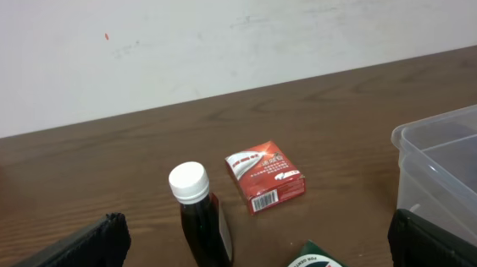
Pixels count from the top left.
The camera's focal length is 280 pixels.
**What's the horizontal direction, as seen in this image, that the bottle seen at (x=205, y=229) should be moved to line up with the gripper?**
right

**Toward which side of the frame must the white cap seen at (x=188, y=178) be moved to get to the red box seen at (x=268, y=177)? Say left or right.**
right

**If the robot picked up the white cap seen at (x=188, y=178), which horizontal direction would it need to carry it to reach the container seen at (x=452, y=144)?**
right

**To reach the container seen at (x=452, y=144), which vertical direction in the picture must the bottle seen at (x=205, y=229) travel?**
up

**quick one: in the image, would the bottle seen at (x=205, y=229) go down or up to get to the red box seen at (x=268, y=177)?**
up

